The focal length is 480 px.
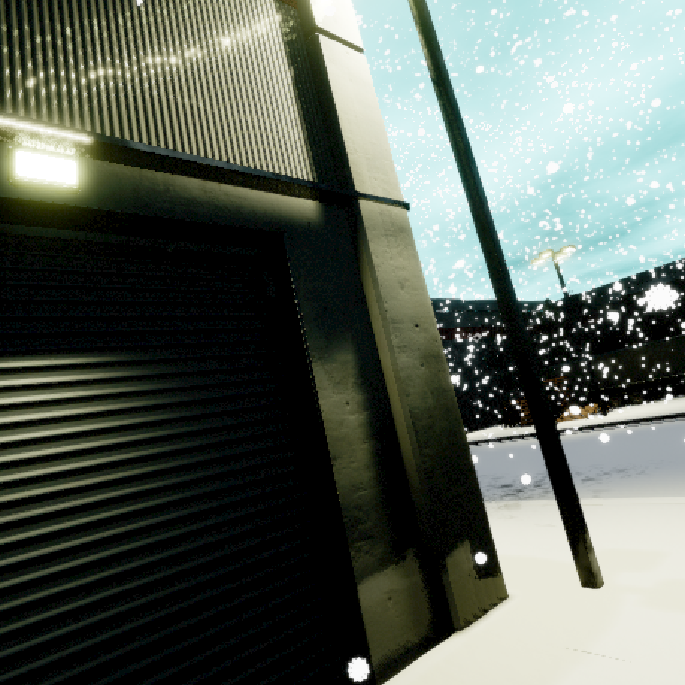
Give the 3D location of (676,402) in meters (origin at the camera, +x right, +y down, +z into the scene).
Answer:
(18.37, 3.22, 27.61)

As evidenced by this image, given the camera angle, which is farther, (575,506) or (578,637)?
(575,506)

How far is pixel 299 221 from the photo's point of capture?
5357 millimetres

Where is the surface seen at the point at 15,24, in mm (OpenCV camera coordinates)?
(-2783, -2707, 3811)

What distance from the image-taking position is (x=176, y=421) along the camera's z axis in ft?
13.7

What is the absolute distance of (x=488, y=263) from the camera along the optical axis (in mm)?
6127

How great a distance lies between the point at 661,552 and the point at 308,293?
528 centimetres

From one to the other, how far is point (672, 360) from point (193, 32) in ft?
119

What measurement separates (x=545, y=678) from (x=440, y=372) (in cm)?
304

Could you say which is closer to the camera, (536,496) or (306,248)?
(306,248)

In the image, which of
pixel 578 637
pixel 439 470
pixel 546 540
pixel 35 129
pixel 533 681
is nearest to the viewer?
pixel 35 129

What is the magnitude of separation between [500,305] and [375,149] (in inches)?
103

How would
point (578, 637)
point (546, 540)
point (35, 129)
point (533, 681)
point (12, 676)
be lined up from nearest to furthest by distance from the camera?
1. point (12, 676)
2. point (35, 129)
3. point (533, 681)
4. point (578, 637)
5. point (546, 540)

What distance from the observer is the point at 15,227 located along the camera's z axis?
3.81 meters

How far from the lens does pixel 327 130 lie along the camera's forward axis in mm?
6105

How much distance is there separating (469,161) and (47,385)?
5482 millimetres

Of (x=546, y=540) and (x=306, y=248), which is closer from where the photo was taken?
(x=306, y=248)

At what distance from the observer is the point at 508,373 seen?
4392cm

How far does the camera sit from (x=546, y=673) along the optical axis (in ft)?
13.1

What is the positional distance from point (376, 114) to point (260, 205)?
8.82ft

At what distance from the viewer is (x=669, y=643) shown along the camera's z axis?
4.10 metres

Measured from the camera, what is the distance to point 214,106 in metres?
5.00

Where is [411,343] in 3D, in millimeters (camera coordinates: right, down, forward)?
(798, 6, 5711)
